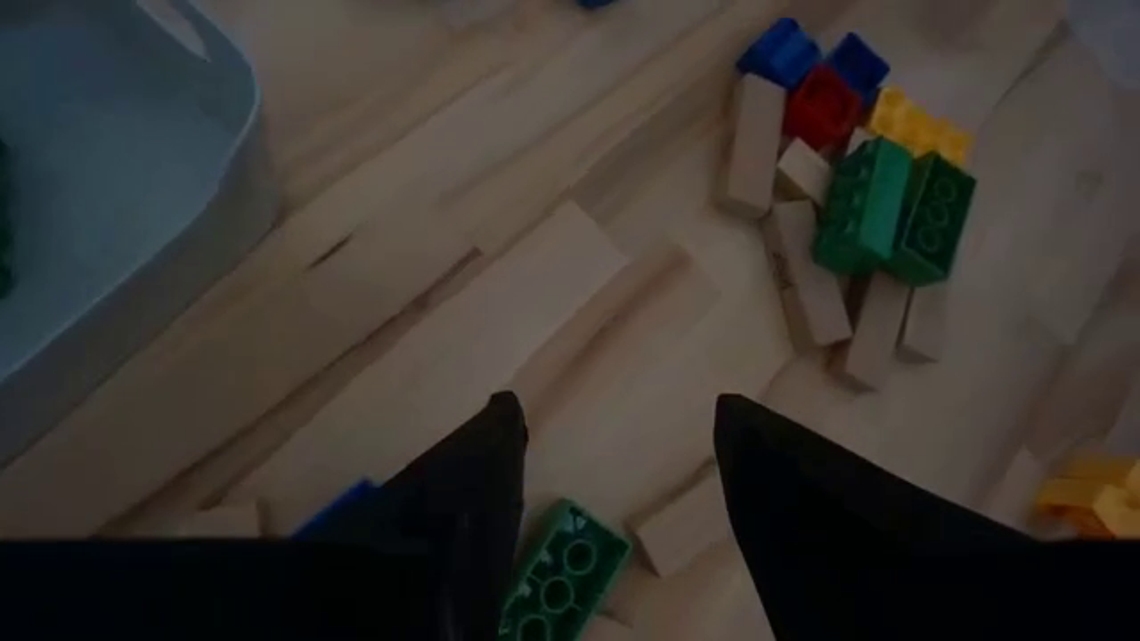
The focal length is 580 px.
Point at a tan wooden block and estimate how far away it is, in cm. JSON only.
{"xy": [809, 287], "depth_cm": 29.0}
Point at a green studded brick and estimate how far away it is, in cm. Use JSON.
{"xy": [852, 246], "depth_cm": 27.0}
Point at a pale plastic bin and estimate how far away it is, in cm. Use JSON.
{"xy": [145, 194], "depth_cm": 22.7}
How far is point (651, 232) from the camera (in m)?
0.289
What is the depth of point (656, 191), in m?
0.294
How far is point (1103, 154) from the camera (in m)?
0.395
